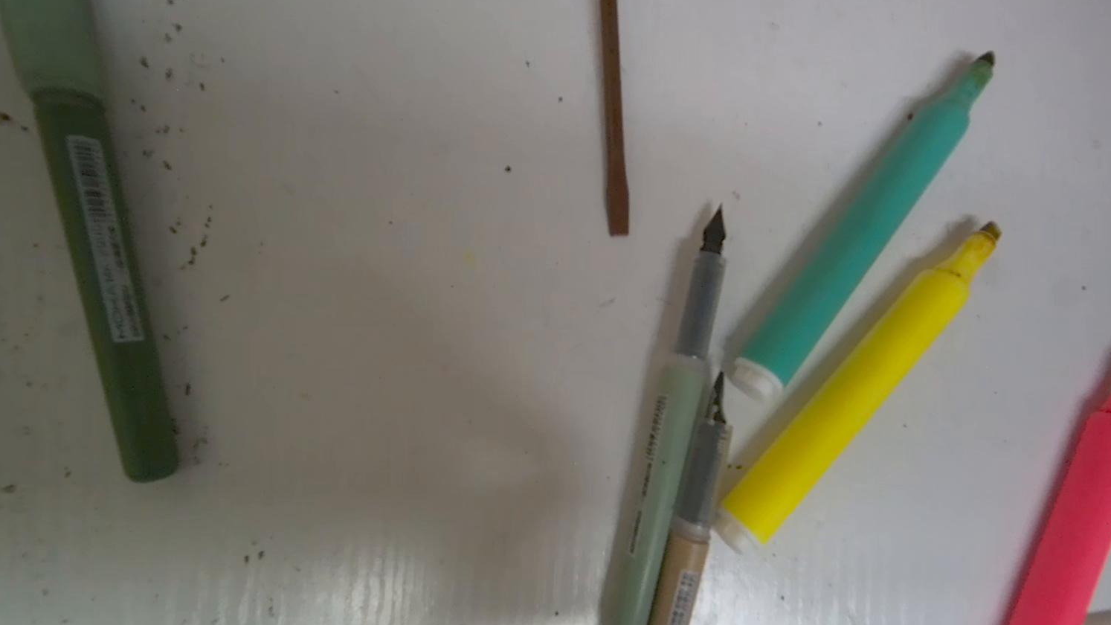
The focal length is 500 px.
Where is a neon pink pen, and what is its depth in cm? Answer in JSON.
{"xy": [1071, 552], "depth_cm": 15.5}
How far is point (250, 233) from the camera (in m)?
0.123
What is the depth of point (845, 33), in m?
0.147
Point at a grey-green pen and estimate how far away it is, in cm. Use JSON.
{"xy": [685, 372], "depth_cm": 13.4}
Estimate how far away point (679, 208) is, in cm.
14.1
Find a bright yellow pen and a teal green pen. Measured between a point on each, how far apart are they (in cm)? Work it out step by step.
Bright yellow pen: at (789, 468), depth ≈ 13.7 cm
Teal green pen: at (784, 341), depth ≈ 13.5 cm
Offset in the image plane ≈ 3.3 cm
Depth offset = 13.7 − 13.5 = 0.2 cm
Distance = √(offset in the image plane² + depth offset²) = √(3.3² + 0.2²) = 3.3 cm
